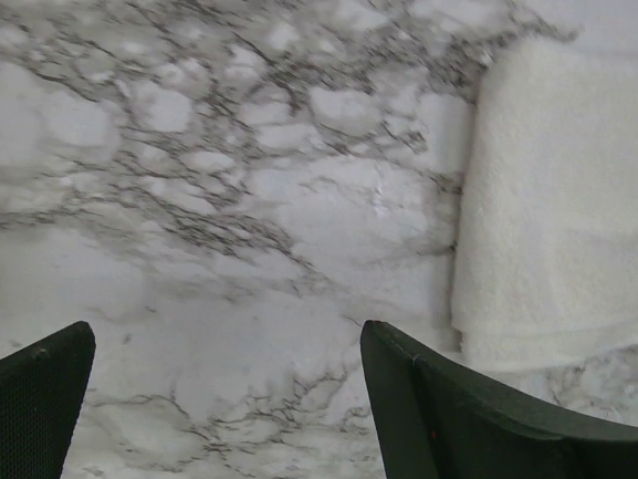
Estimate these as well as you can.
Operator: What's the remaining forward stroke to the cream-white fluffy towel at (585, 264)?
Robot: About 8.2 cm.
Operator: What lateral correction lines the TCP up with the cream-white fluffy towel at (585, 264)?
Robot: Looks like 18.7 cm right.
